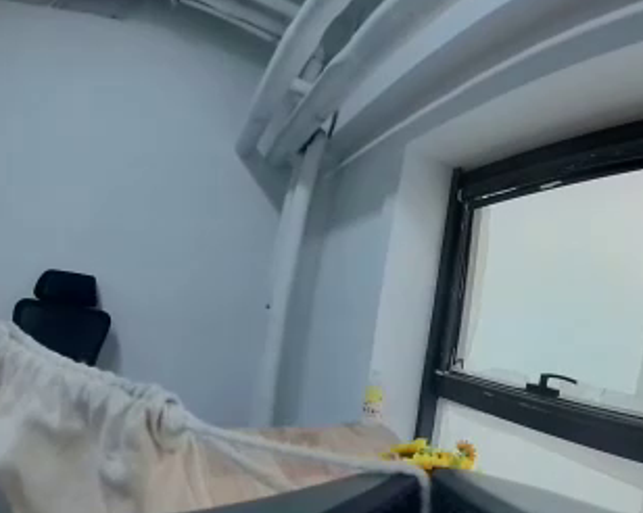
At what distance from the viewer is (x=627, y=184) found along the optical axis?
0.61 metres

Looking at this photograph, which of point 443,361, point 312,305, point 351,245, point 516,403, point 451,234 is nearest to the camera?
point 516,403

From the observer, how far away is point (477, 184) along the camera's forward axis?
1.15 meters

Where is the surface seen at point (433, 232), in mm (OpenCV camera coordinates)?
(430, -104, 1190)

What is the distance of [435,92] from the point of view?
3.665ft

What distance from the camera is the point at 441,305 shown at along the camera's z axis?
114.6 cm

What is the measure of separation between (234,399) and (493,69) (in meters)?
2.08

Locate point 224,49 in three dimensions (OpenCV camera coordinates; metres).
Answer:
(-0.707, -1.368, 2.036)

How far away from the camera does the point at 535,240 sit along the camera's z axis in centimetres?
88.6

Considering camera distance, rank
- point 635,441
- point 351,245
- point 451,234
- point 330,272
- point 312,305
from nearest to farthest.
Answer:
point 635,441 < point 451,234 < point 351,245 < point 330,272 < point 312,305

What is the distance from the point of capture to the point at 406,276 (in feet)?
3.69

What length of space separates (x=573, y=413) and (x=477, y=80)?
1.08 m

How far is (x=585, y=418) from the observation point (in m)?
0.53

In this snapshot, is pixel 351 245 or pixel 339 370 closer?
pixel 339 370

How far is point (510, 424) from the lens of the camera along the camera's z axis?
770 millimetres

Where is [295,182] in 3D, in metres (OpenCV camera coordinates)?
(-0.145, -0.394, 1.749)

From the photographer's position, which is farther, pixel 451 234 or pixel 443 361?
pixel 451 234

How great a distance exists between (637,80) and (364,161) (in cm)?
119.0

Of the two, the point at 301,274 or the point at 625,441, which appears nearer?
the point at 625,441

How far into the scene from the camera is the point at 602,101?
598mm

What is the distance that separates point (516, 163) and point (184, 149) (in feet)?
5.91

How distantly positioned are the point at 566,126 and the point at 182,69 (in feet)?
7.02

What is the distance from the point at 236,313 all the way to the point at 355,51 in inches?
59.77
